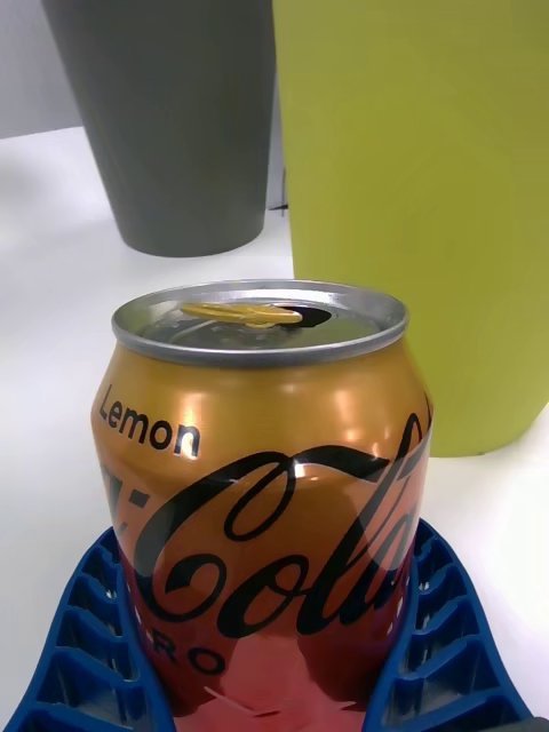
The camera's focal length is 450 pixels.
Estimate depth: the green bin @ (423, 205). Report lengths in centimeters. 16.0 cm.
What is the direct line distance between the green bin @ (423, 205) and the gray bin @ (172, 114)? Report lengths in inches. 10.9 in.
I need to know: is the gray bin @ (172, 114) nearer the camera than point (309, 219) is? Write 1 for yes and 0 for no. 0
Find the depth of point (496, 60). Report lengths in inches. 4.8 in.
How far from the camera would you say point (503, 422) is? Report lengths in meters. 0.237 m.
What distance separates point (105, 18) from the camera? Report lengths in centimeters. 31.0 cm.
